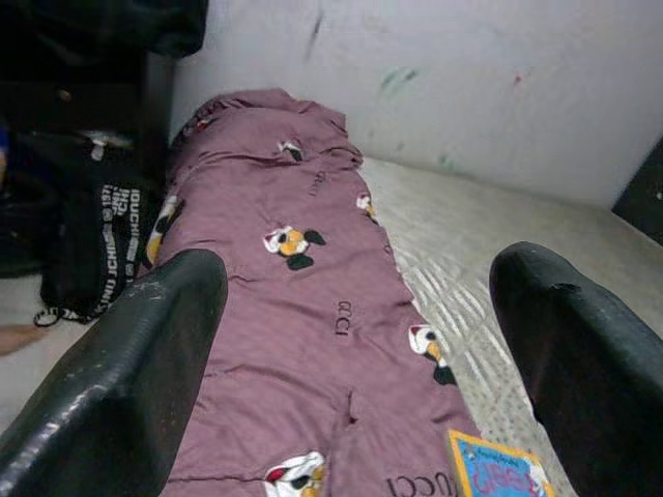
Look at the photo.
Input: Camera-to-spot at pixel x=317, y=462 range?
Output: Approx. 17.4 inches
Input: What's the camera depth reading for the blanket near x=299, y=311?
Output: Approx. 25.7 inches
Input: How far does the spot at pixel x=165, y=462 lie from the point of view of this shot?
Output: Approx. 2.9 inches
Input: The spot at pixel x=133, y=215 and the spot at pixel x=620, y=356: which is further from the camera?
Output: The spot at pixel x=133, y=215
